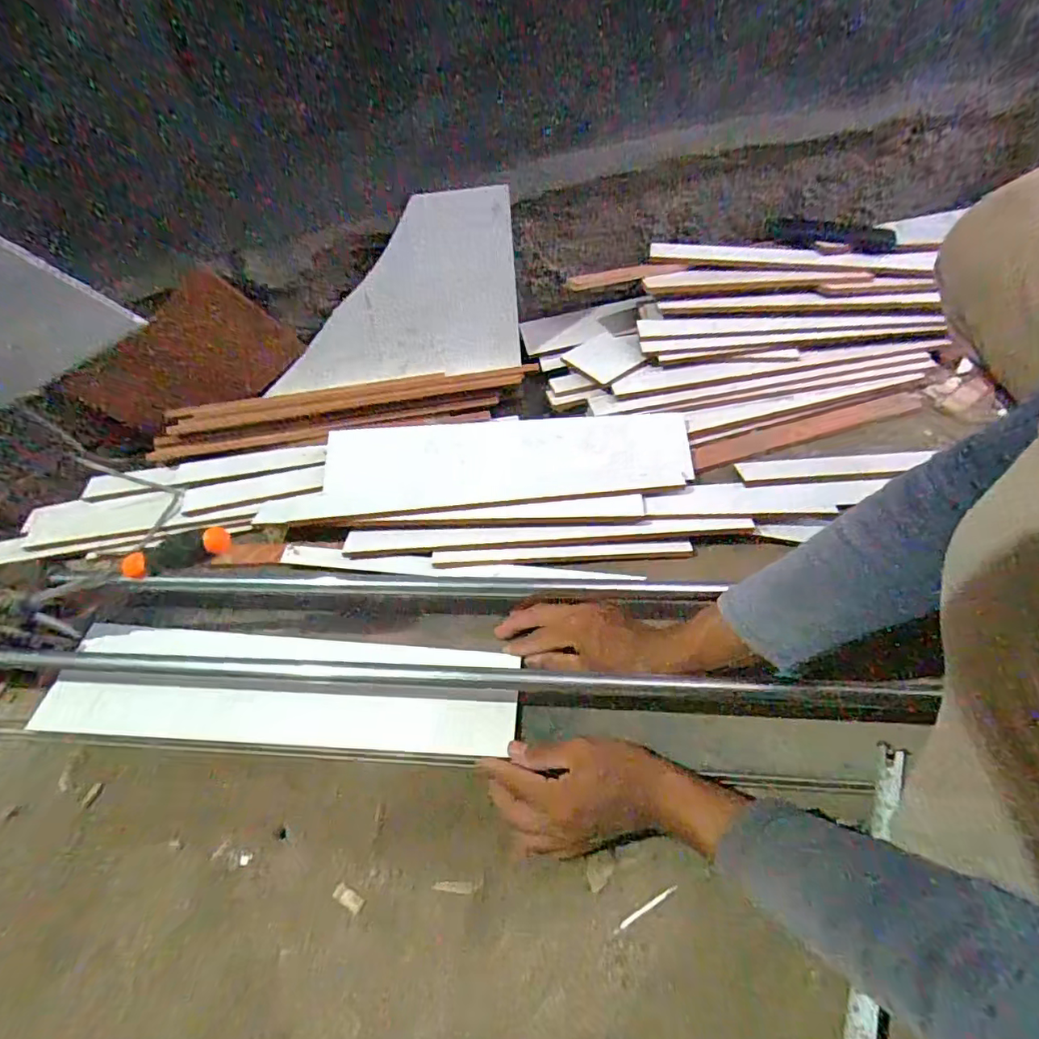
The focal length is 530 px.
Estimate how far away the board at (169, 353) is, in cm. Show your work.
Edge pixels: (117, 424), (259, 304)
Physical size ~ 27.1 cm
Size in pixels = sqrt((259 - 117)**2 + (424 - 304)**2) = 186 px
Depth = focal length * physical size / size in pixels = 530 * 27.1 / 186 = 77.2 cm
